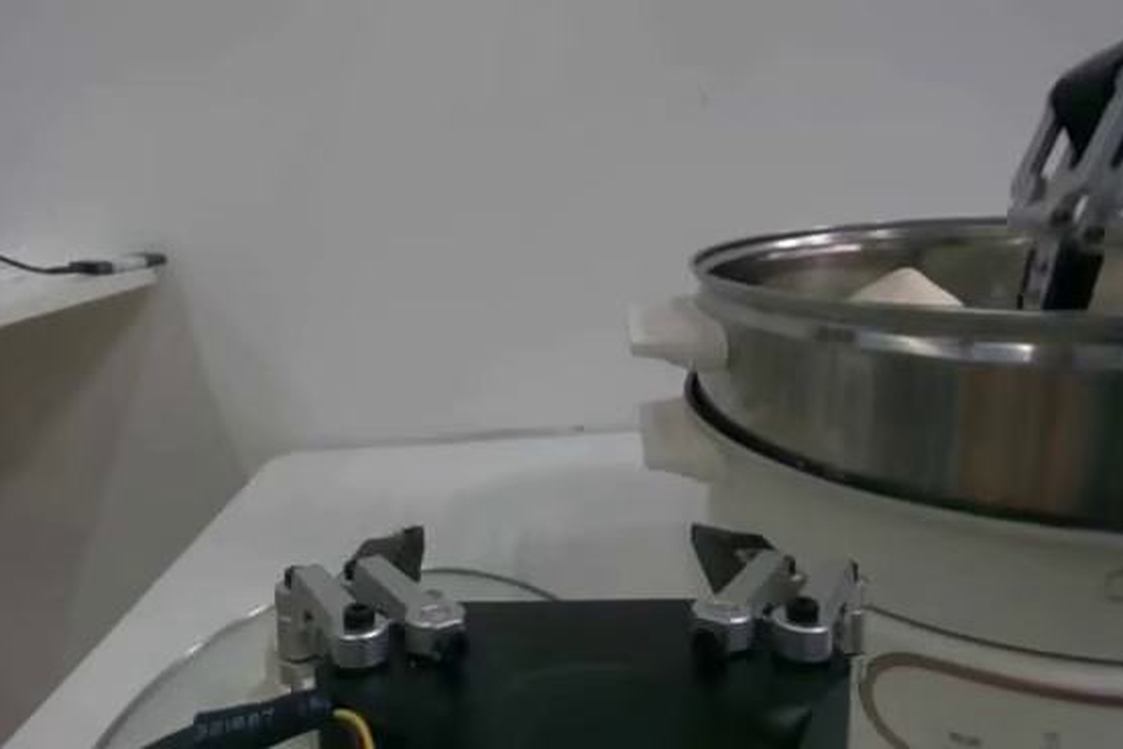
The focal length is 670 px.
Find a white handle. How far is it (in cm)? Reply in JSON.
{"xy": [674, 334], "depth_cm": 32.3}
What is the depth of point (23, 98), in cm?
66.3
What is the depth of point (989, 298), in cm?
42.3
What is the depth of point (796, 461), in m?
0.28
